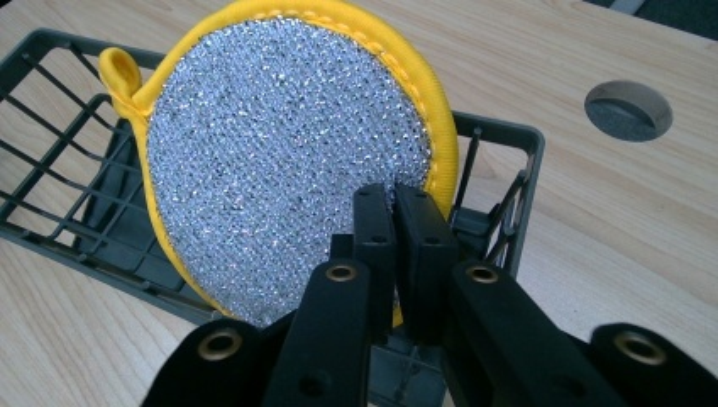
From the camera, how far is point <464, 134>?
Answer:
approx. 10.9 cm
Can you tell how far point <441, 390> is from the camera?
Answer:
approx. 16.7 cm
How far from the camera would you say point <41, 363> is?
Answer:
approx. 20.9 cm
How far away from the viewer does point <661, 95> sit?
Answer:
approx. 23.5 cm
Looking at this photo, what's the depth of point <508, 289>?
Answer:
approx. 6.7 cm
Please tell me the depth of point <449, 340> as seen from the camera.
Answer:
approx. 7.6 cm
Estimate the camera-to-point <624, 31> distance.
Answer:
approx. 26.3 cm
